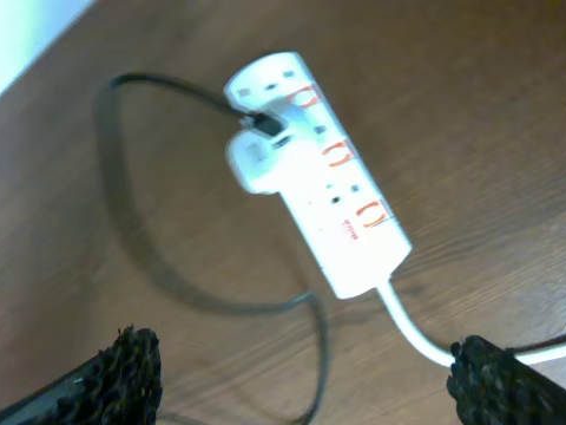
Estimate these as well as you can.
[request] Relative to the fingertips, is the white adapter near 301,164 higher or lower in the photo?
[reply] Higher.
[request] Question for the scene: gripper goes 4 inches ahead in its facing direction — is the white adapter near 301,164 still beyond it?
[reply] Yes.
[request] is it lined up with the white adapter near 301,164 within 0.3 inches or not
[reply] No.
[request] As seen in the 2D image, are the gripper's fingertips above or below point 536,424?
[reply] Above.
